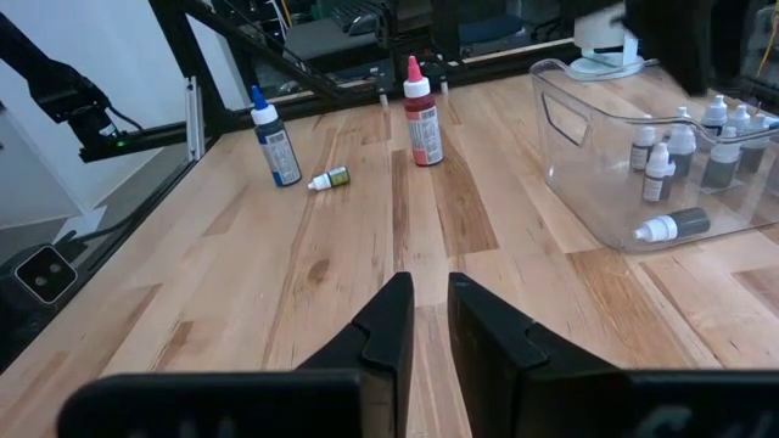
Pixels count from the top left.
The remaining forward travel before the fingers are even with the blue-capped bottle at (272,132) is 37 cm.
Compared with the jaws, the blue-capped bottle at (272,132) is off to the left.
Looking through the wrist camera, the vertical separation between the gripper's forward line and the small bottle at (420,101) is 3 cm up.
